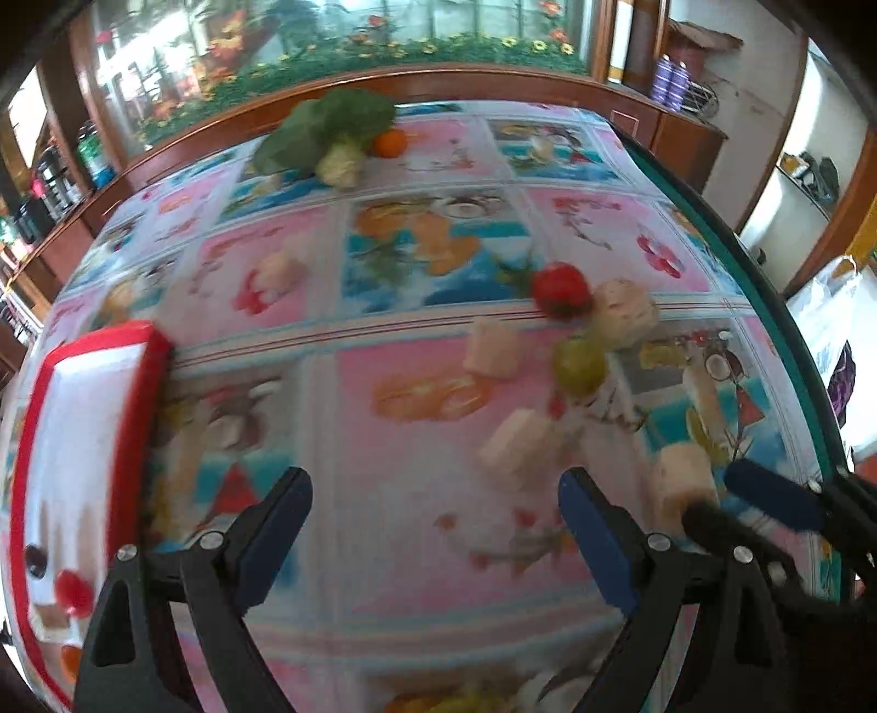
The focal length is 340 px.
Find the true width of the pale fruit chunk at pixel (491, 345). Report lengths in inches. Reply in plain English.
The physical width of the pale fruit chunk at pixel (491, 345) comes out to 0.9 in.
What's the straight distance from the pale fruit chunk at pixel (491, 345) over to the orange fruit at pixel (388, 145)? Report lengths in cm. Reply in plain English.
The straight-line distance between the pale fruit chunk at pixel (491, 345) and the orange fruit at pixel (388, 145) is 24.8 cm.
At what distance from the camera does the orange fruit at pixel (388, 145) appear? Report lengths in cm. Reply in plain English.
In this image, the depth of the orange fruit at pixel (388, 145) is roughly 26.1 cm.
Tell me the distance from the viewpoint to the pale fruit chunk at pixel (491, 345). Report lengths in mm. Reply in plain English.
From the lens, the pale fruit chunk at pixel (491, 345) is about 140 mm away.
